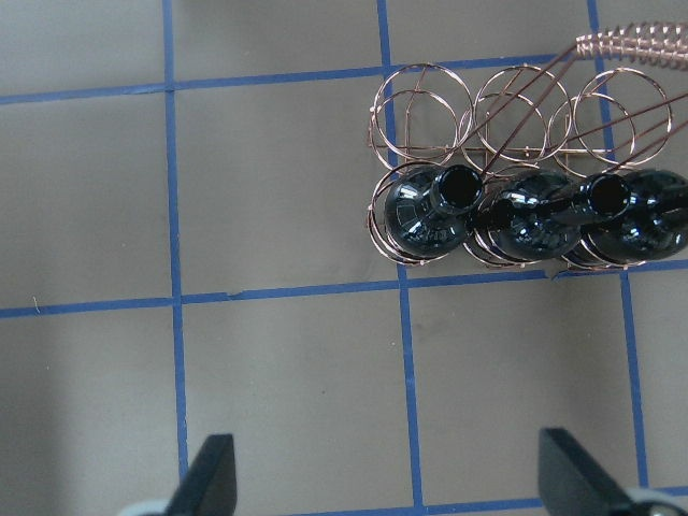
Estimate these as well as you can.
Query: How much distance lies between the point at x=292, y=75 and the point at x=274, y=495, point to point (centimetres)? Digits only.
Result: 45.3
Query: In this picture, how far from the camera is the point at x=239, y=421 (centimetres)? Digits only.
Result: 52.7
Query: Looking at this photo, what's the depth of the point at x=252, y=338 (centimetres)? Digits only.
Result: 53.3
Query: I'd like the distance from the camera to the point at x=395, y=485. (in centimetres) Digits only.
Result: 52.2
Query: How far from the camera would you say the point at x=300, y=115 is (centimetres)? Digits only.
Result: 54.9
Query: camera to the point at x=292, y=75 distance pls
(in centimetres) Digits only.
Result: 55.2
Query: how far away is the point at x=227, y=140 from the camera in this shot
(in centimetres) Digits only.
Result: 54.7
